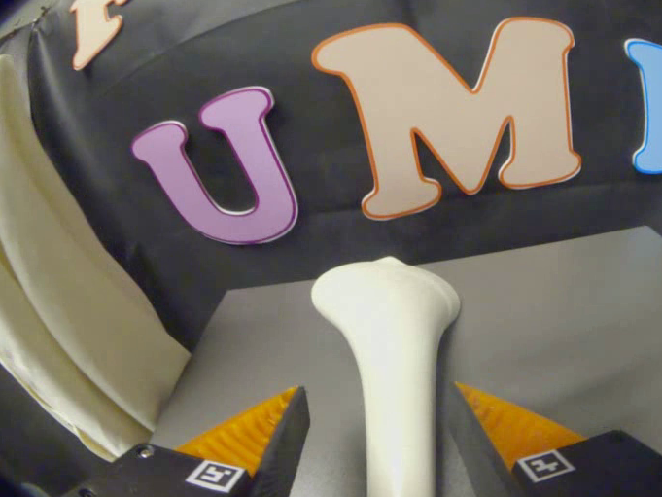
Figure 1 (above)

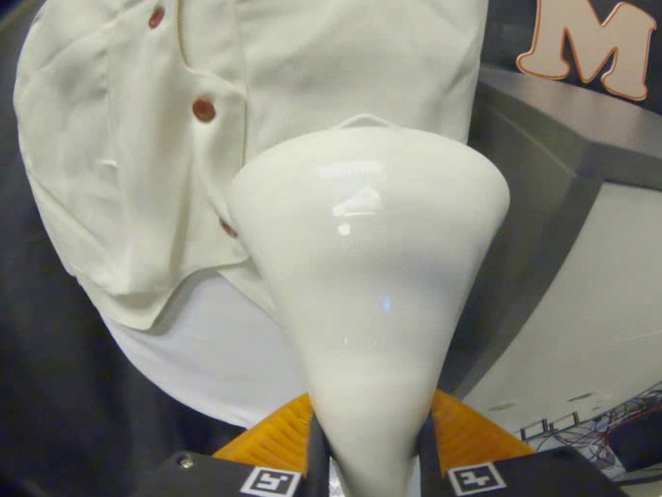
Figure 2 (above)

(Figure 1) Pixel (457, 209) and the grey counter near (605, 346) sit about 28 cm from each other.
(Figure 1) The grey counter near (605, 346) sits 18 cm from the camera.
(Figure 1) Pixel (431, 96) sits 31 cm from the camera.
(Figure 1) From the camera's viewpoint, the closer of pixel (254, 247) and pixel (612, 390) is pixel (612, 390).
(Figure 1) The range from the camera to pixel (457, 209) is 40 cm.
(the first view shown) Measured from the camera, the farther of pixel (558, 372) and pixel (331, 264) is pixel (331, 264).
